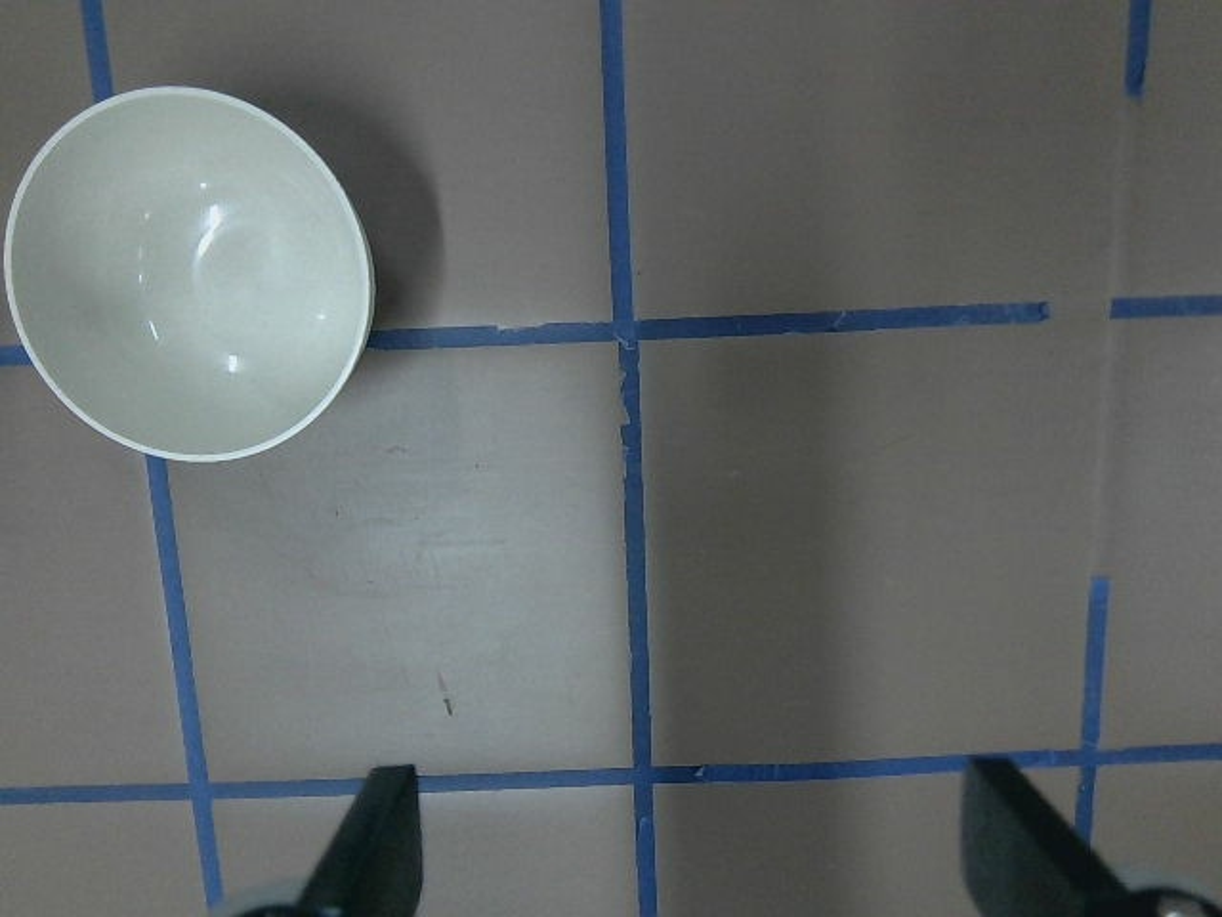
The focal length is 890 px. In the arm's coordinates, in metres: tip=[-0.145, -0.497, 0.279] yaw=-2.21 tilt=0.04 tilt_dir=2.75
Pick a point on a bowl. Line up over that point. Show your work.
Bowl: pixel (188, 272)
Spot straight below the gripper: (638, 487)
Offset right in the picture ≈ -0.217 m
Offset up in the picture ≈ 0.111 m
Picture right, in the arm's axes = (cos(yaw), sin(yaw)) = (cos(-2.21), sin(-2.21)) = (-0.597, -0.803)
Picture up, in the arm's axes = (-sin(yaw), cos(yaw)) = (0.803, -0.597)
Move = offset right · picture right + offset up · picture up = -0.217 · (-0.597, -0.803) + 0.111 · (0.803, -0.597) = (0.219, 0.108) m
Target = tip + move = (-0.145, -0.497) + (0.219, 0.108) = (0.074, -0.389) m
Length of the move = √(0.219² + 0.108²) = 0.244 m
Lined up before the move (within 0.02 m)? 0.244 ≥ 0.02, so no
